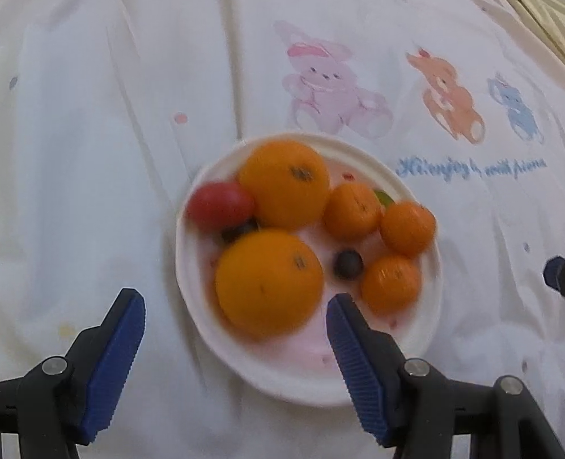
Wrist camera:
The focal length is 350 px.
Please report the distance between the lens and point (x=297, y=121).
Around 29.0 cm

how far away is point (x=533, y=181) from the camera in this shot
Around 36.1 cm

What's the range from the camera to point (x=383, y=26)?
Around 39.0 cm

how far point (x=488, y=305) from point (x=383, y=26)
Around 35.5 cm

Looking at this photo, would you say point (x=314, y=45) is nearer to the camera than point (x=98, y=362)?
No

Length of the straight line joining point (x=314, y=45) and point (x=12, y=5)?
Around 30.9 cm

